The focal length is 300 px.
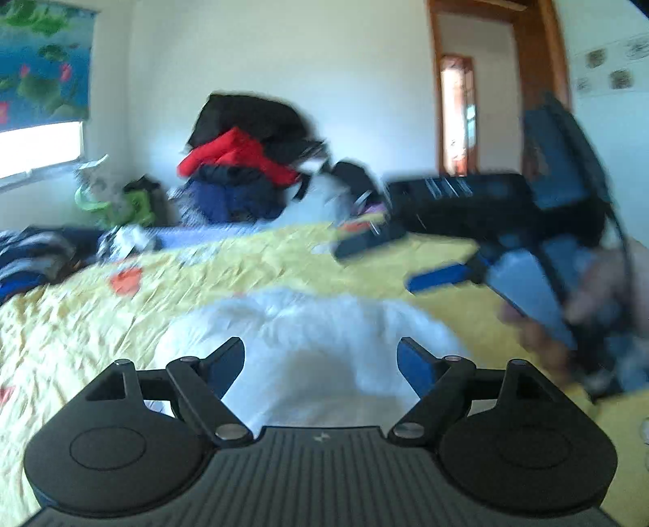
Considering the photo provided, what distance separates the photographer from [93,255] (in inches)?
30.47

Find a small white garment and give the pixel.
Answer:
[316, 345]

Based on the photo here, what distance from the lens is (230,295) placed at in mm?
495

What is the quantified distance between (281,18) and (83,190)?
6.205ft

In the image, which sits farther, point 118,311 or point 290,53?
point 290,53

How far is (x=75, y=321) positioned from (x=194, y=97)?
229.0 centimetres

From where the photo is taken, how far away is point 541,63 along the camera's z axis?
52.18 inches

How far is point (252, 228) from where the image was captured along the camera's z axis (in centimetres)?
81.4

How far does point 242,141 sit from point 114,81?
1.821m

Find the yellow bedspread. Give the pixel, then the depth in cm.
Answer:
[102,324], 40.2 cm

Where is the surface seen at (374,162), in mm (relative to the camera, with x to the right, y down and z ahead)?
(373, -763, 2045)

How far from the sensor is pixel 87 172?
1567 millimetres

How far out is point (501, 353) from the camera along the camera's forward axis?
0.316m

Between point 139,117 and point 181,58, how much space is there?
0.679 meters

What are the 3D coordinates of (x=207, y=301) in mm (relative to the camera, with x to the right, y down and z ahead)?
(-186, 51, 475)

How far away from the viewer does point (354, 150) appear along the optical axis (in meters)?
2.029

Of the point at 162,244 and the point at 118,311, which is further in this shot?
the point at 162,244

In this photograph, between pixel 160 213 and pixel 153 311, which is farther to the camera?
pixel 160 213

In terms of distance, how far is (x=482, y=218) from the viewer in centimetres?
15.0
